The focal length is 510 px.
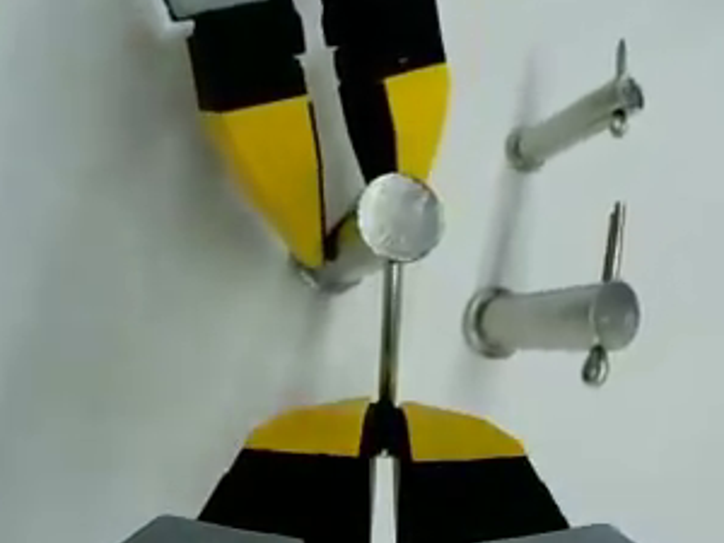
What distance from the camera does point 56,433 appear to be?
0.447ft

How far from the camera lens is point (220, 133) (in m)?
0.11

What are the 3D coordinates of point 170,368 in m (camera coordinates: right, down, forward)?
(-0.059, 0.032, 0.150)

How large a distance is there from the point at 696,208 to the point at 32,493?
0.32m

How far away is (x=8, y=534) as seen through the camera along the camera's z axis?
125 mm

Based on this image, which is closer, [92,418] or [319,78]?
[92,418]

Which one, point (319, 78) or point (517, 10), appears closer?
point (319, 78)

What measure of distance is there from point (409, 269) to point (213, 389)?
7.7 centimetres

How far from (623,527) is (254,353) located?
18.6 centimetres

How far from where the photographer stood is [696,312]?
0.22 m

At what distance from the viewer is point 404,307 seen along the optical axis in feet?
0.57

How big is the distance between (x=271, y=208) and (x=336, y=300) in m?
0.06

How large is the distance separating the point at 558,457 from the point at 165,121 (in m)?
0.19

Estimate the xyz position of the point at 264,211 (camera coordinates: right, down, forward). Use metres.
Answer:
(-0.023, -0.014, 0.119)

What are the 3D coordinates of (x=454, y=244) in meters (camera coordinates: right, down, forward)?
(0.034, -0.009, 0.184)

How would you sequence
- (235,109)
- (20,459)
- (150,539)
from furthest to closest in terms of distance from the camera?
(20,459), (235,109), (150,539)

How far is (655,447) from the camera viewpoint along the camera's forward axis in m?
0.20

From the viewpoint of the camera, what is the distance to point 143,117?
0.505 ft

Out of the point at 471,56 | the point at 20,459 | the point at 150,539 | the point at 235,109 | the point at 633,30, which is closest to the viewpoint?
the point at 150,539

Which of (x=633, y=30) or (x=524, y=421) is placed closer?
(x=524, y=421)

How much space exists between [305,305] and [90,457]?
0.09m

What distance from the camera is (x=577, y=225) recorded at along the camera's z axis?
0.20 meters

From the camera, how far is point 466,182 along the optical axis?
18.8 cm
